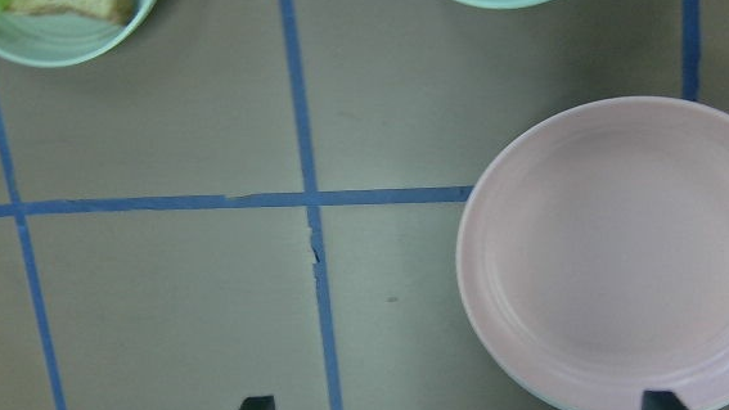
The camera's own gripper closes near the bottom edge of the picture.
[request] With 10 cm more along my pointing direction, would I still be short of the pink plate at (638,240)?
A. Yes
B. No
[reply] A.
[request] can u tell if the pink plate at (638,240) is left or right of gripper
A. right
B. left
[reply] A.
